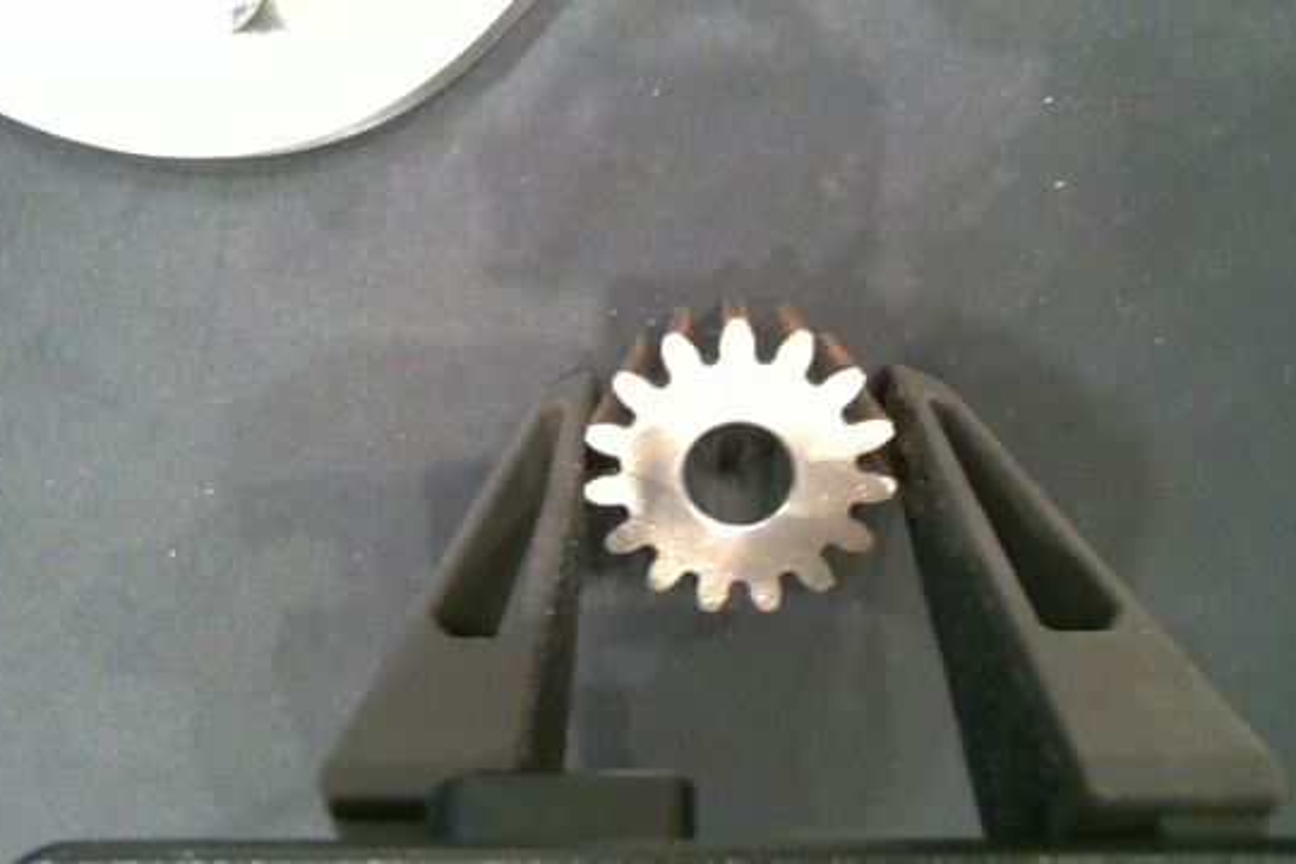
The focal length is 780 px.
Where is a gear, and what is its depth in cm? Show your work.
Location: (742, 399)
Endpoints: (626, 361), (832, 544)
Span in the image = sqrt((832 - 626)^2 + (544 - 361)^2) = 276 px
Actual span ≈ 3.8 cm
Distance from the camera = focal length * actual span / span in the image = 780 * 3.8 / 276 = 10.7 cm
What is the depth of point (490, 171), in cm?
11.9
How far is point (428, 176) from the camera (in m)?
0.120
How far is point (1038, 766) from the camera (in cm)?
6.8
